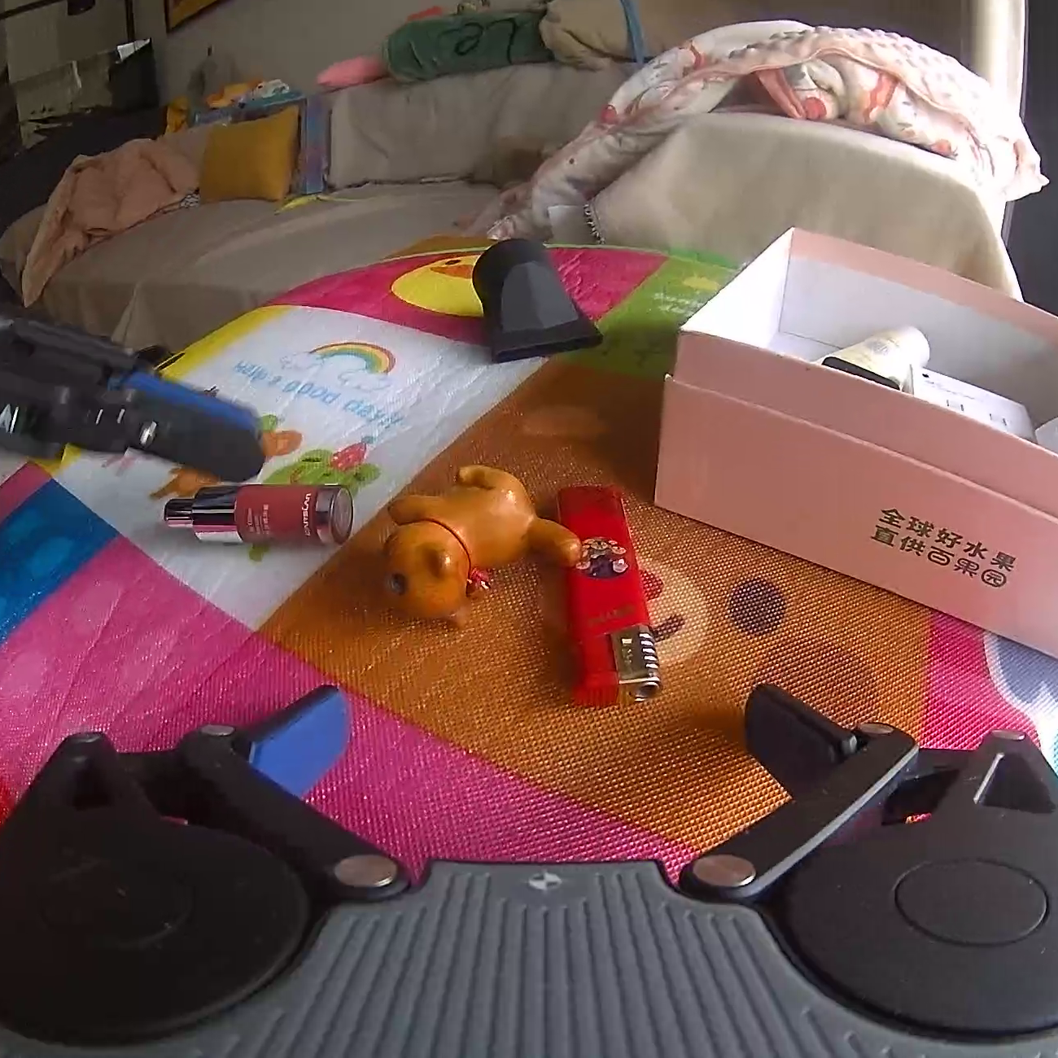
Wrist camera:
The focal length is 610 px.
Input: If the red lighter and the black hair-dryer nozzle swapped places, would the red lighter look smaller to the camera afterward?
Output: yes
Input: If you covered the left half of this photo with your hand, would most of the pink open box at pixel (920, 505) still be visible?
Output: yes
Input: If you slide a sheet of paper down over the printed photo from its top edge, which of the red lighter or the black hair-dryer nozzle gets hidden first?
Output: the black hair-dryer nozzle
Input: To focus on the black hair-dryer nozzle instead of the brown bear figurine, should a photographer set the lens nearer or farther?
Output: farther
